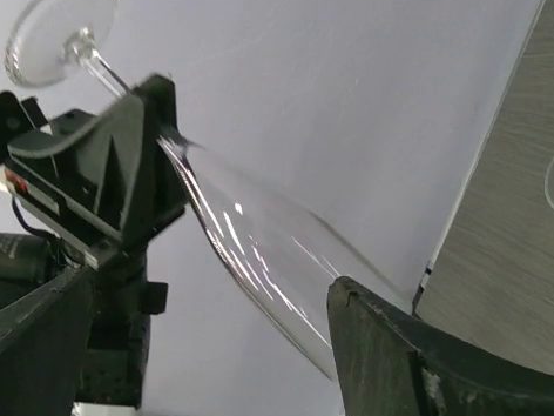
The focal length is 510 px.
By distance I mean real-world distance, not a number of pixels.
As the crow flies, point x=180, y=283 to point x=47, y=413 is 650 millimeters.
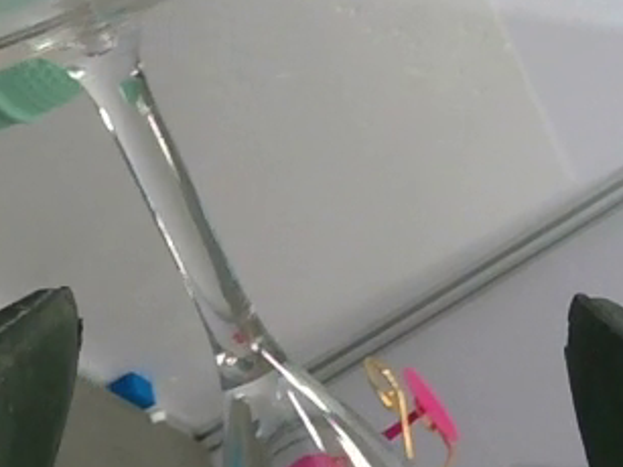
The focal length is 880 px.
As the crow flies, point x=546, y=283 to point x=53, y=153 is 605 millimeters.
